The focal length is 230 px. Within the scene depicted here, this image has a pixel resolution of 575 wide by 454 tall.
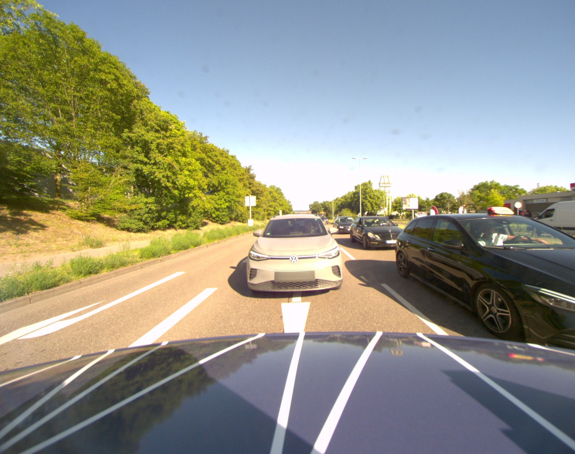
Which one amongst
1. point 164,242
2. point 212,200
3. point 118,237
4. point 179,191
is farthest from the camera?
point 212,200

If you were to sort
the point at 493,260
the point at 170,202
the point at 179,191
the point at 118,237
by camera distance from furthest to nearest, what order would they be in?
the point at 179,191 → the point at 170,202 → the point at 118,237 → the point at 493,260

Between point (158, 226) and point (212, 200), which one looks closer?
point (158, 226)

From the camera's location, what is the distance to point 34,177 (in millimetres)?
12853

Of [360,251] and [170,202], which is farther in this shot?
[170,202]

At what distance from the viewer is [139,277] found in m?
7.35

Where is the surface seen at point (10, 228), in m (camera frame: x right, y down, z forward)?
(-11.67, 0.04, 10.53)

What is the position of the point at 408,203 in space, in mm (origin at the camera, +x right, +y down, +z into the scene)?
(28201, -5562, 50917)

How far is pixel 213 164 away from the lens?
28163 millimetres

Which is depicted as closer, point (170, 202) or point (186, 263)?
point (186, 263)

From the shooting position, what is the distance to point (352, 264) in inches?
301

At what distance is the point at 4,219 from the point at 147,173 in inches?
233

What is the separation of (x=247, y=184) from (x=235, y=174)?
31.7ft

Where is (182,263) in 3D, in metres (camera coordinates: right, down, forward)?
(-4.03, 1.41, 9.29)

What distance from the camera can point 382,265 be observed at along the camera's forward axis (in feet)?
23.8

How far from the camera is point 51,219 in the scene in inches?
498

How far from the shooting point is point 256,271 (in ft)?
13.5

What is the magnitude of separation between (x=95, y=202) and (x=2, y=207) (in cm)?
354

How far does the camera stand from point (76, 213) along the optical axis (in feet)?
45.9

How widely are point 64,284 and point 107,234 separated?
9440 millimetres

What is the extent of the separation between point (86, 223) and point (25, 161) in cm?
381

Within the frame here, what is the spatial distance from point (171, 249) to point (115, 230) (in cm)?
727

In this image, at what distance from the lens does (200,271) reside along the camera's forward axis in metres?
7.74
